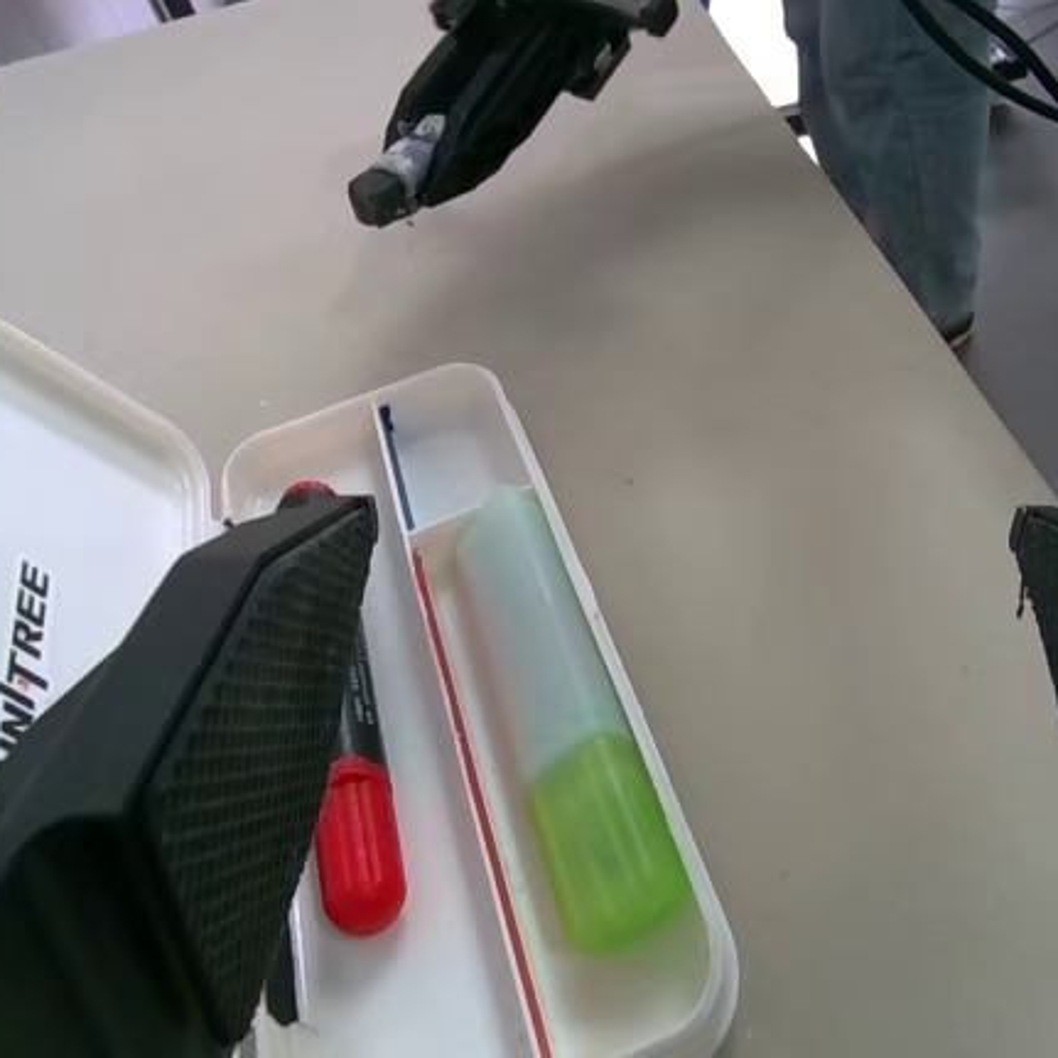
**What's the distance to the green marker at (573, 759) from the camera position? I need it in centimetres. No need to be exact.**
Maybe 20 centimetres.

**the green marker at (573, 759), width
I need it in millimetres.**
Approximately 25 millimetres.

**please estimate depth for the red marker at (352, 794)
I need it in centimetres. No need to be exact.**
I'd say 21 centimetres.

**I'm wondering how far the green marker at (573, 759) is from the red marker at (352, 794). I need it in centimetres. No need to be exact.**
About 5 centimetres apart.

